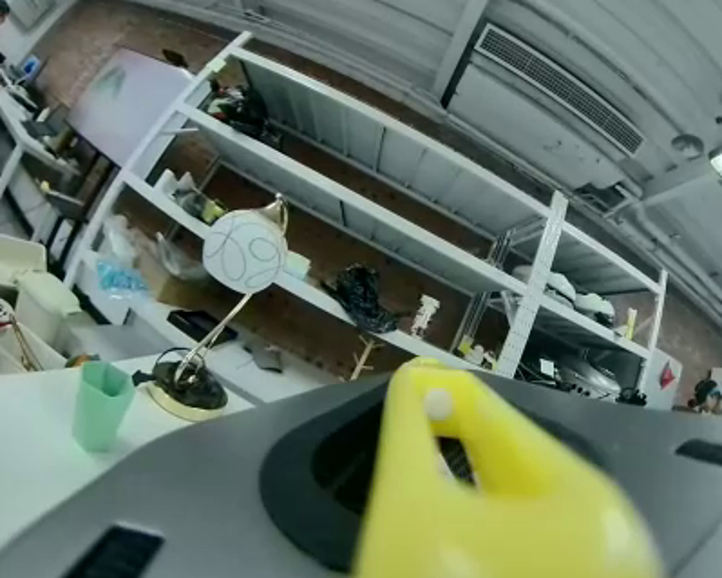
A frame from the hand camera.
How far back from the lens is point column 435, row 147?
1132 mm
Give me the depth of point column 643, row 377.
1088 mm
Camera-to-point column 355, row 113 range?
1214 mm
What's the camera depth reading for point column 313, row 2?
1575 mm
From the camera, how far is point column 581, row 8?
680 mm
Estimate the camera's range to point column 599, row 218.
1729 mm
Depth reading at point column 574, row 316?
1107 mm
